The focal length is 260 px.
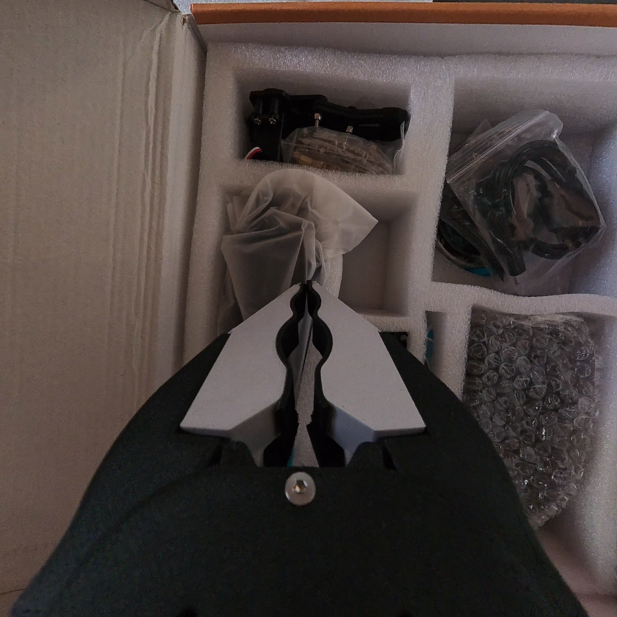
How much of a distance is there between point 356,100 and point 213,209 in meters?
0.115

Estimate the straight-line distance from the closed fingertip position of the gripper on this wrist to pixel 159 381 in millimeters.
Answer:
105

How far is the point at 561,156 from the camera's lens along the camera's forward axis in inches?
6.24

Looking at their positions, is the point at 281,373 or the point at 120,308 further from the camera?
the point at 120,308

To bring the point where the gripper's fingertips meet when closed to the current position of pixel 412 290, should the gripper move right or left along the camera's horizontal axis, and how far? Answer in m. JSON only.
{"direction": "right", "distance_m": 0.065}

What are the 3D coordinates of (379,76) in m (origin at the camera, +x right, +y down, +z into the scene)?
(0.042, -0.138, 0.153)

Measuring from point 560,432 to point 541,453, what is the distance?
17 mm

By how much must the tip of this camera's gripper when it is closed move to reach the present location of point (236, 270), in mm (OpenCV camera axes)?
(-43, -9, 6)

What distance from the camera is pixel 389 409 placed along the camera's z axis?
0.226 ft

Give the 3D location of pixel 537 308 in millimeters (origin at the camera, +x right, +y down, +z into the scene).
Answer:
(138, 0, 156)

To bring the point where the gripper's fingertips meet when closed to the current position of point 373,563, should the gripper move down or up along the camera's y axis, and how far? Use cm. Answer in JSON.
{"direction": "down", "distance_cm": 5.5}

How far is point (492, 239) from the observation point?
17.3 cm

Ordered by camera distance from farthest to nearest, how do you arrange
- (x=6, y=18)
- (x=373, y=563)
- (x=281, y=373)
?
(x=6, y=18) → (x=281, y=373) → (x=373, y=563)

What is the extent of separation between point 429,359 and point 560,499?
0.112 metres

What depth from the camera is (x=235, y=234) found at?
0.163 meters

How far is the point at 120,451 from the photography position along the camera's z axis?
0.060 meters

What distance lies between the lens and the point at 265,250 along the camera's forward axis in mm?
157

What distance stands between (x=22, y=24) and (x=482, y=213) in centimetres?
26.4

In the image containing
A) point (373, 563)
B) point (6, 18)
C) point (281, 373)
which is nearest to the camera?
point (373, 563)

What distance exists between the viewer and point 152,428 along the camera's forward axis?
65 millimetres

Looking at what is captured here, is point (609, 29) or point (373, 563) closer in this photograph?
point (373, 563)

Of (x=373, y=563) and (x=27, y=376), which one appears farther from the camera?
(x=27, y=376)

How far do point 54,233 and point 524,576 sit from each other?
0.204 meters

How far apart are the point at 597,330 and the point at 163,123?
0.288 meters

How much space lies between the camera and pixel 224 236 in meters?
0.164

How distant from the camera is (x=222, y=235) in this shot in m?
0.164

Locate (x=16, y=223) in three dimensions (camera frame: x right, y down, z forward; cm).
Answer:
(-14.3, -4.2, 12.7)
